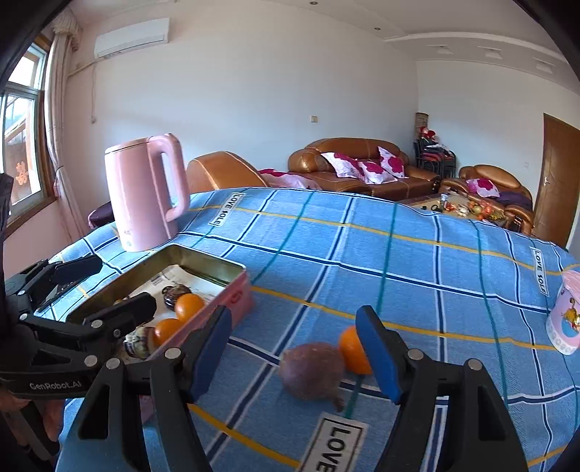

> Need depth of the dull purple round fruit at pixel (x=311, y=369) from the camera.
In camera coordinates, the dull purple round fruit at pixel (x=311, y=369) has a depth of 0.13m.
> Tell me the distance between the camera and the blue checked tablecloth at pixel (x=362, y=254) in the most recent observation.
The camera depth at the blue checked tablecloth at pixel (x=362, y=254) in the most recent observation is 0.30m.
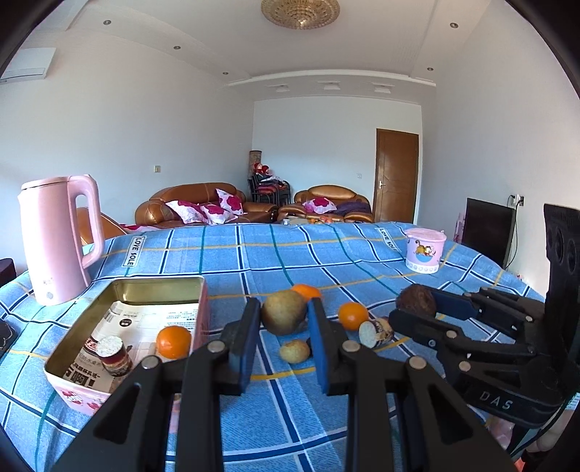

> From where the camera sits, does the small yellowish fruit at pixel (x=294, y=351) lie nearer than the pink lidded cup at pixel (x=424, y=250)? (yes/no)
yes
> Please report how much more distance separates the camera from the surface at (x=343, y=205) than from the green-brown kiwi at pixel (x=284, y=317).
Along the optical axis, the surface at (x=343, y=205) is offset behind the green-brown kiwi at pixel (x=284, y=317) by 3.42m.
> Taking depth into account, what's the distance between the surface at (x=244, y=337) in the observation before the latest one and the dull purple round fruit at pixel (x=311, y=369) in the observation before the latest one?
The surface at (x=244, y=337) in the observation before the latest one and the dull purple round fruit at pixel (x=311, y=369) in the observation before the latest one are 0.09m apart.
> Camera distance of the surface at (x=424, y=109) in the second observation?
Along the camera's viewing axis, the surface at (x=424, y=109) in the second observation is 3.02m out.
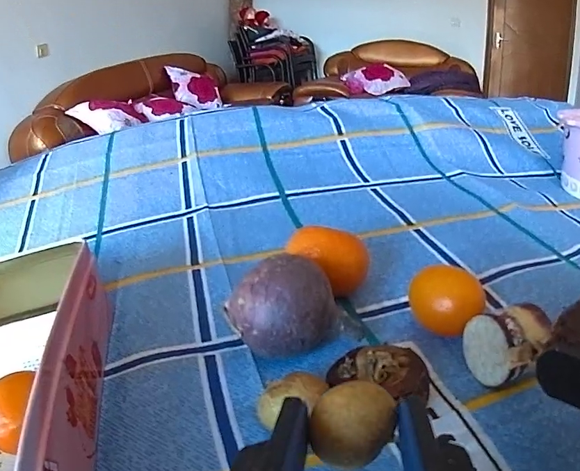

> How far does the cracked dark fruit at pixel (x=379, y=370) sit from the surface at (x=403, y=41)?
In the real scene, the surface at (x=403, y=41) and the cracked dark fruit at pixel (x=379, y=370) are separated by 4.02m, point to point.
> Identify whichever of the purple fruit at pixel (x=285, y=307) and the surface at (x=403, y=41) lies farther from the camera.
In terms of distance to the camera, between the purple fruit at pixel (x=285, y=307) and the surface at (x=403, y=41) the larger belongs to the surface at (x=403, y=41).
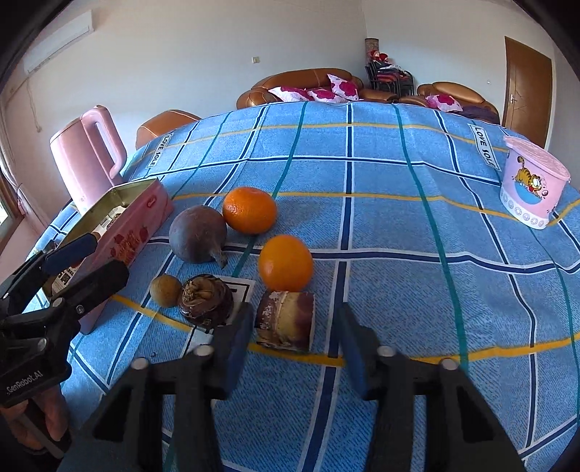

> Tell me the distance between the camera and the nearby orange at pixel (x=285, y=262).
The nearby orange at pixel (x=285, y=262) lies at roughly 0.13m from the camera.
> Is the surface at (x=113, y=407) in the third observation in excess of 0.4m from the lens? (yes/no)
no
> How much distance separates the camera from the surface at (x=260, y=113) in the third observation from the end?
The range from the camera to the surface at (x=260, y=113) in the third observation from the end is 4.17m.
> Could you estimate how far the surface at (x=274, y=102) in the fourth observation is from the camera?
The surface at (x=274, y=102) in the fourth observation is at a depth of 1.96m.
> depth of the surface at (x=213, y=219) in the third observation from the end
The surface at (x=213, y=219) in the third observation from the end sits 2.45m from the camera.
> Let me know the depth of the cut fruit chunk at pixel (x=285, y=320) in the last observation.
The camera sees the cut fruit chunk at pixel (x=285, y=320) in the last observation at a depth of 0.10m.
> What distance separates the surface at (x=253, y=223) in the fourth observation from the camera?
Along the camera's viewing axis, the surface at (x=253, y=223) in the fourth observation is 0.17m out.
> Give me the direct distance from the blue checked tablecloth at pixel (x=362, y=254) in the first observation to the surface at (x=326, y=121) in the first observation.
A straight line from the blue checked tablecloth at pixel (x=362, y=254) in the first observation to the surface at (x=326, y=121) in the first observation would be 2.78m long.
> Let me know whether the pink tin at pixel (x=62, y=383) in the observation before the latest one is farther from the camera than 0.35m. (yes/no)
no
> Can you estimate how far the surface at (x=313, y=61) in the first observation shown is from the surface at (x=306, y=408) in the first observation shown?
The surface at (x=306, y=408) in the first observation shown and the surface at (x=313, y=61) in the first observation shown are 3.12m apart.
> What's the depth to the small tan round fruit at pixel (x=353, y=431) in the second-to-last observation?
From the lens, the small tan round fruit at pixel (x=353, y=431) in the second-to-last observation is about 0.10m away.
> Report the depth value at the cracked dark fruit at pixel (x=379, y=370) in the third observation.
The cracked dark fruit at pixel (x=379, y=370) in the third observation lies at roughly 0.15m from the camera.
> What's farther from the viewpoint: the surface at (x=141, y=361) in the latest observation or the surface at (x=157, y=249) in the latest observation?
Comparing the surface at (x=157, y=249) in the latest observation and the surface at (x=141, y=361) in the latest observation, the more distant object is the surface at (x=157, y=249) in the latest observation.
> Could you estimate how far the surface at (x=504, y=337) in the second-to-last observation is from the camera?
The distance between the lens and the surface at (x=504, y=337) in the second-to-last observation is 0.15m.
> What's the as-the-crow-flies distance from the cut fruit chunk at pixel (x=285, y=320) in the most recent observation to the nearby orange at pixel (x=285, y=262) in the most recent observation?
The segment joining the cut fruit chunk at pixel (x=285, y=320) in the most recent observation and the nearby orange at pixel (x=285, y=262) in the most recent observation has a length of 0.04m.
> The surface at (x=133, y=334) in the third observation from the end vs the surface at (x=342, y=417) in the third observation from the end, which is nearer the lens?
Of the surface at (x=342, y=417) in the third observation from the end and the surface at (x=133, y=334) in the third observation from the end, the one nearer the lens is the surface at (x=342, y=417) in the third observation from the end.
